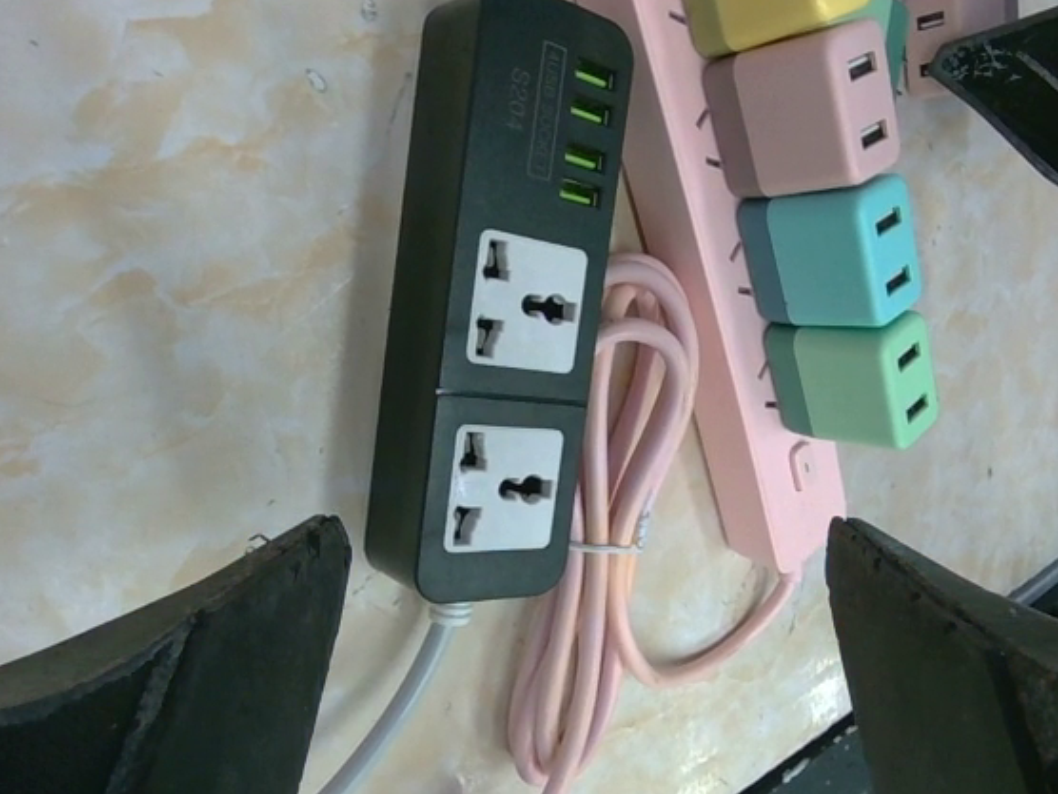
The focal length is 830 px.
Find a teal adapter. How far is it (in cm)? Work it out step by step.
Location: (830, 246)
Endpoints: (752, 274), (915, 245)
Span in pixels = sqrt((915 - 752)^2 + (274 - 245)^2) = 166 px
Actual span ≈ 4.9 cm
Depth = focal length * actual span / span in pixels = 830 * 4.9 / 166 = 24.5 cm
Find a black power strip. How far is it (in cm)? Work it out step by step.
Location: (522, 84)
Endpoints: (395, 280), (598, 307)
Span in pixels = sqrt((598 - 395)^2 + (307 - 280)^2) = 205 px
Actual span ≈ 5.5 cm
Depth = focal length * actual span / span in pixels = 830 * 5.5 / 205 = 22.3 cm
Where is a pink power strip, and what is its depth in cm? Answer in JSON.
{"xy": [775, 469], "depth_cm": 29.1}
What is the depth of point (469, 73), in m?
0.198
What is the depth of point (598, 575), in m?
0.257
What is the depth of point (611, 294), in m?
0.250
